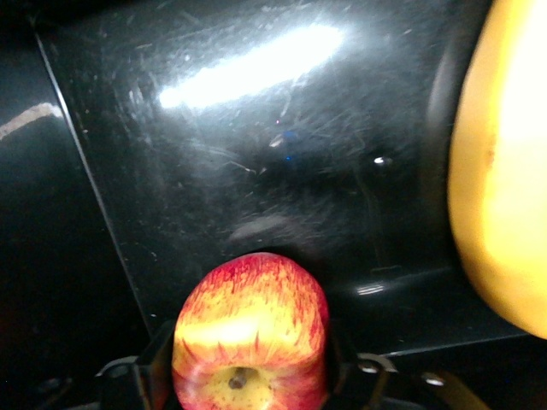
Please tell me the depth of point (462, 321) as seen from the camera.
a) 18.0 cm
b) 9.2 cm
a) 18.0 cm
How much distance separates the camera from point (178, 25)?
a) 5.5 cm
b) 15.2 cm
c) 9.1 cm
b) 15.2 cm
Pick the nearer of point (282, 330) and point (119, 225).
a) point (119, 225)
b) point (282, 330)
b) point (282, 330)
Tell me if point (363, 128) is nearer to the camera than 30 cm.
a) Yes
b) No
a) Yes
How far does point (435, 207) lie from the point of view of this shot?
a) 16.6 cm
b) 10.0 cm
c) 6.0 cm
a) 16.6 cm
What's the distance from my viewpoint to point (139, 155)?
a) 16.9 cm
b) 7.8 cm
a) 16.9 cm
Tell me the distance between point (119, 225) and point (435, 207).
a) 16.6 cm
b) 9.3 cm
a) 16.6 cm
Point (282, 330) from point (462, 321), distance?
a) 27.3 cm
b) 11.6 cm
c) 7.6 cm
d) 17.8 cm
b) 11.6 cm
